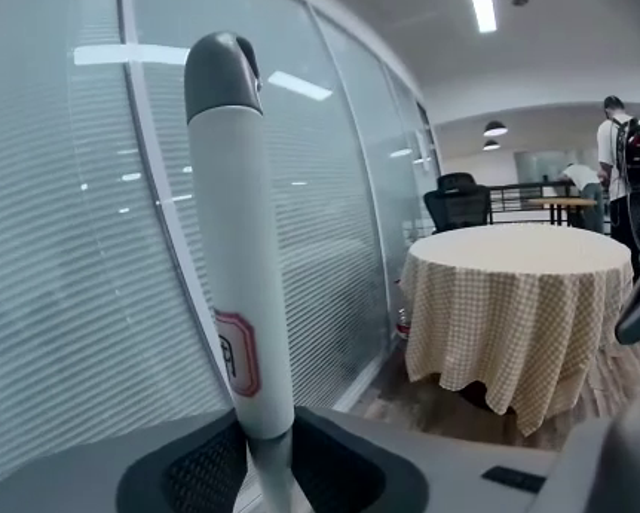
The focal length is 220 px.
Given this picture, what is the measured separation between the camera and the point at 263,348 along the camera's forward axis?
6.7 centimetres

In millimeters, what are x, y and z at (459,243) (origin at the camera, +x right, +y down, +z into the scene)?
(678, -81, 1067)

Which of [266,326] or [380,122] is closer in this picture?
[266,326]

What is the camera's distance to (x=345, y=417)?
83 mm

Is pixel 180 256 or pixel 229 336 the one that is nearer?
pixel 229 336

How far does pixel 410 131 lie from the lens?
2.297 m

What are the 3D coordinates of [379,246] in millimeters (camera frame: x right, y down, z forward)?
(351, -65, 1365)

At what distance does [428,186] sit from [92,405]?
3.145 metres

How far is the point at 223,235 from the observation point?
0.061 meters

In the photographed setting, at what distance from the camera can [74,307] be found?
279mm

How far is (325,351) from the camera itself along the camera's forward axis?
925 millimetres

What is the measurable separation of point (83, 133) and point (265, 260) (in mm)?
623

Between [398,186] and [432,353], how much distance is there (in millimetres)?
1235

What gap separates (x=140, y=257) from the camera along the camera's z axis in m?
0.406

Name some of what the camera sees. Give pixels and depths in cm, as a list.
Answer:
- white handle (233,265): 6.2 cm

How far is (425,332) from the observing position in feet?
3.018

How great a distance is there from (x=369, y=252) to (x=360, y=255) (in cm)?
10.6
